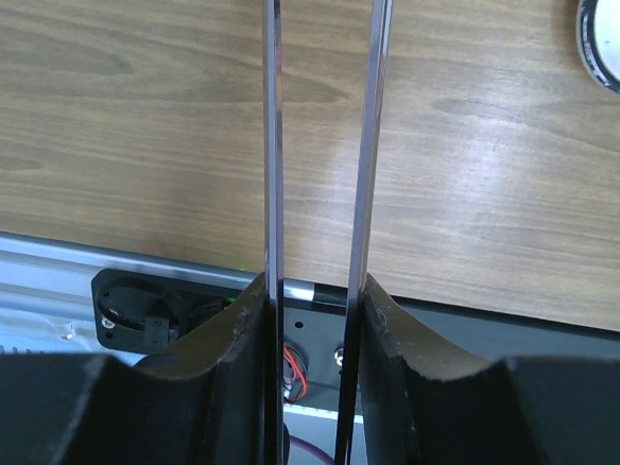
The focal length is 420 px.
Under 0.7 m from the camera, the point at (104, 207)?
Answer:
Yes.
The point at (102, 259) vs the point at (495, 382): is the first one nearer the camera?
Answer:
No.
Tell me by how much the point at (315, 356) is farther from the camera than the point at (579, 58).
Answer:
About 0.105 m.
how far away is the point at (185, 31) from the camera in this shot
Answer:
About 0.223 m.
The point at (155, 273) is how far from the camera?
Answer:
About 0.299 m.
